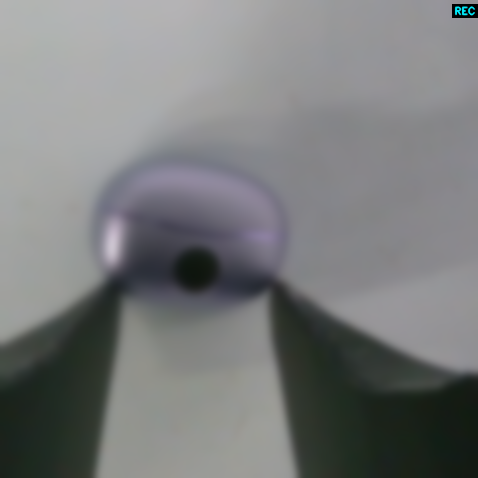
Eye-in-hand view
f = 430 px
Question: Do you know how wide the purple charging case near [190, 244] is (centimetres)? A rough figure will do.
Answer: ~6 centimetres

